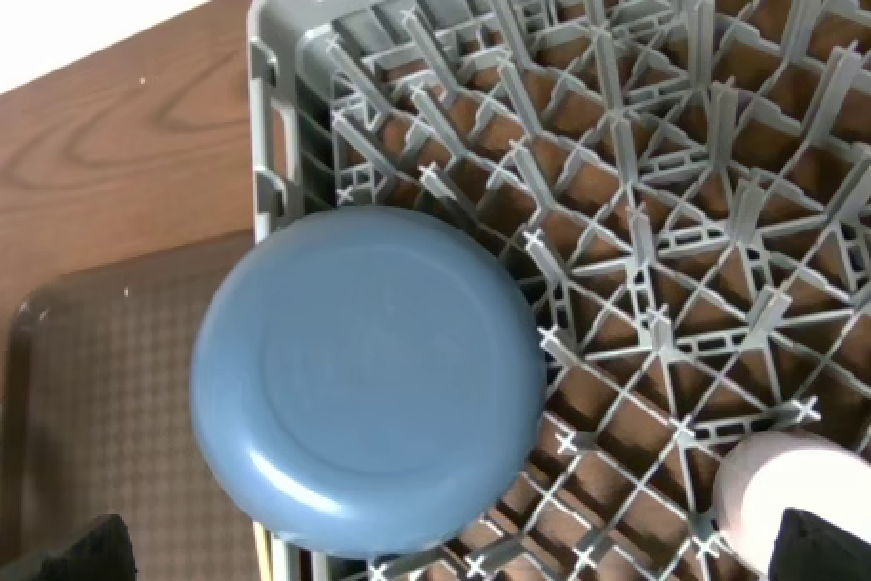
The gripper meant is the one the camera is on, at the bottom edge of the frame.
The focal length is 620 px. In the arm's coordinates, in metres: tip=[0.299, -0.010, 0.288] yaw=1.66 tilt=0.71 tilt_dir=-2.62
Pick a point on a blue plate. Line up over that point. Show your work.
Blue plate: pixel (368, 359)
Spot straight below the gripper: (625, 497)
Error right in the image ≈ -0.111 m
Error up in the image ≈ 0.068 m
Image right, in the arm's axes = (cos(yaw), sin(yaw)) = (cos(1.66), sin(1.66)) = (-0.089, 0.996)
Image up, in the arm's axes = (-sin(yaw), cos(yaw)) = (-0.996, -0.089)
Move = error right * image right + error up * image up = -0.111 * (-0.089, 0.996) + 0.068 * (-0.996, -0.089) = (-0.058, -0.117) m
Target = tip + move = (0.299, -0.010) + (-0.058, -0.117) = (0.241, -0.127) m
Distance to move = sqrt((-0.058)^2 + (-0.117)^2) = 0.131 m
Already lined up (within 0.02 m)? 0.131 >= 0.02, so no
